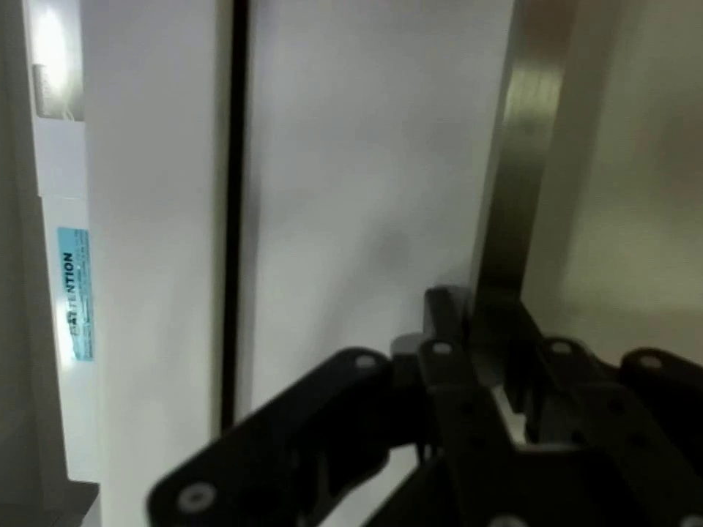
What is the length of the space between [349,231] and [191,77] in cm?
5.8

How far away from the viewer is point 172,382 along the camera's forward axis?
0.166 meters

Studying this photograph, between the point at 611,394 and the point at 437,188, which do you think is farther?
the point at 437,188

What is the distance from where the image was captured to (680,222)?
0.499ft

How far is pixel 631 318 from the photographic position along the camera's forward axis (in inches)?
6.33

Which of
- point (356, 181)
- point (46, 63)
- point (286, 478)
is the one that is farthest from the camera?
point (46, 63)

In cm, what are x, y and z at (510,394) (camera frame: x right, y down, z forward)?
(4.1, 3.4, 13.9)

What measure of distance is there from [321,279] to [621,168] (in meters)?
0.091

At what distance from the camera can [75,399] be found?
379 mm

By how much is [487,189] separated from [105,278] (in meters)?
0.110

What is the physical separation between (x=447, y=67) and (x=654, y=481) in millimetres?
107

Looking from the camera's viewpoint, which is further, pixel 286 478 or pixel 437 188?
pixel 437 188

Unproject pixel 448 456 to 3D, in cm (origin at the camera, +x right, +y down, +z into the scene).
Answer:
(1.5, 3.1, 8.5)

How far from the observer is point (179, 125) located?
0.146m

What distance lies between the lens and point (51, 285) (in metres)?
0.354

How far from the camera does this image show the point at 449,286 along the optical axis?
155 mm

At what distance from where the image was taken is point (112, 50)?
0.141 meters

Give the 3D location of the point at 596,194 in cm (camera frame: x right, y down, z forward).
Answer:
(7.0, -2.0, 15.1)

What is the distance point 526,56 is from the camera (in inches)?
4.84

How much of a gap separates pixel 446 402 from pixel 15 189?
0.891 m

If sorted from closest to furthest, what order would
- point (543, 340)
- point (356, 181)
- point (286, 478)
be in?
point (286, 478) < point (543, 340) < point (356, 181)

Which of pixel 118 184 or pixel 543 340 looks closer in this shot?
pixel 543 340

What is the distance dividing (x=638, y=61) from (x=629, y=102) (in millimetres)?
11
